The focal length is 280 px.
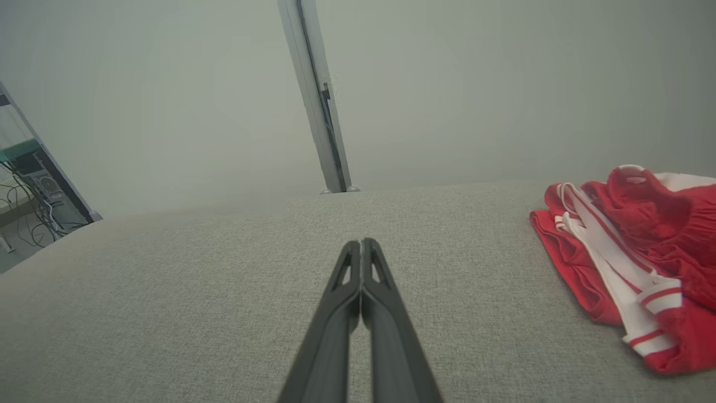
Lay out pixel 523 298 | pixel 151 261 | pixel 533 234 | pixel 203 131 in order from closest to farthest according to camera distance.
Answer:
pixel 523 298 → pixel 533 234 → pixel 151 261 → pixel 203 131

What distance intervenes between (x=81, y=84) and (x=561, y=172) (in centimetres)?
123.3

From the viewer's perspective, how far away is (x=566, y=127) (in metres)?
0.557

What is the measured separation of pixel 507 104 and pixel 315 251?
516mm

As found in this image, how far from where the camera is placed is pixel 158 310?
27.0 centimetres

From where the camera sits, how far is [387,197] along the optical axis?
395mm

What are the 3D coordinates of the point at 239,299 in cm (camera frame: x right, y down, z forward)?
(-11.2, 7.3, 25.8)

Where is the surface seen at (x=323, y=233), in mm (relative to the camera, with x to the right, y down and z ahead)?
(-43, 14, 330)

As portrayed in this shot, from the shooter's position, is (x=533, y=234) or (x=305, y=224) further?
(x=305, y=224)

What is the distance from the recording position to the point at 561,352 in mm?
167

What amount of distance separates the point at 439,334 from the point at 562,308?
0.292 ft

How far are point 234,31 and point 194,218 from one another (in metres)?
0.428

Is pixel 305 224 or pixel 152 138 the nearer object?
pixel 305 224

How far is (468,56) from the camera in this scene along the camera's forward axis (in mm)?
533

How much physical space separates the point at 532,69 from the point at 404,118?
259 mm

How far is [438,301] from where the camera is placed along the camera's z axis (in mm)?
215

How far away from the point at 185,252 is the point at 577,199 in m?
0.452

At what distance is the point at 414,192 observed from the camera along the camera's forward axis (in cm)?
39.3

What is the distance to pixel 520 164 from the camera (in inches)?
24.23

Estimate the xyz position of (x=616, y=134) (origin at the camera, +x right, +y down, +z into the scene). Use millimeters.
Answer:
(522, -176, 541)

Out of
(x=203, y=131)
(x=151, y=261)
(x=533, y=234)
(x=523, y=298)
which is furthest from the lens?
(x=203, y=131)

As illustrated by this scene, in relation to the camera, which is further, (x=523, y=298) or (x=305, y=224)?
(x=305, y=224)

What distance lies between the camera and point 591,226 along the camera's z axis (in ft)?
0.768
